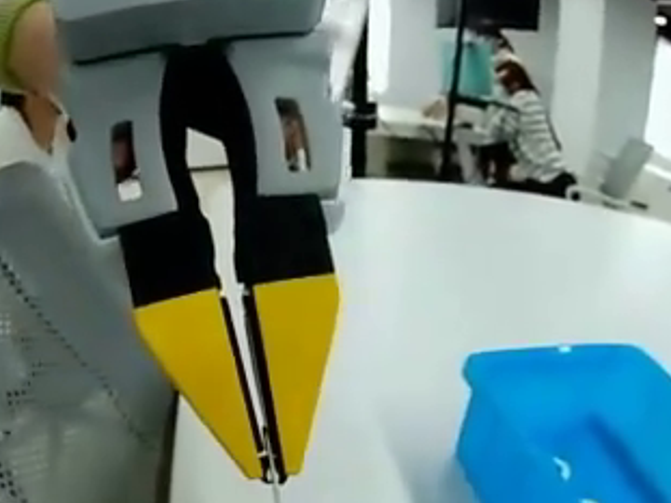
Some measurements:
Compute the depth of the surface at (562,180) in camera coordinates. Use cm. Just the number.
198.4
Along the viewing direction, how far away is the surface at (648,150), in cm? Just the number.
188.0
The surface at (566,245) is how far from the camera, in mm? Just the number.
539
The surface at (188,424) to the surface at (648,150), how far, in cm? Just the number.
243.5
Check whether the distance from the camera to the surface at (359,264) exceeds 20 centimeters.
yes
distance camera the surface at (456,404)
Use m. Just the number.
0.236
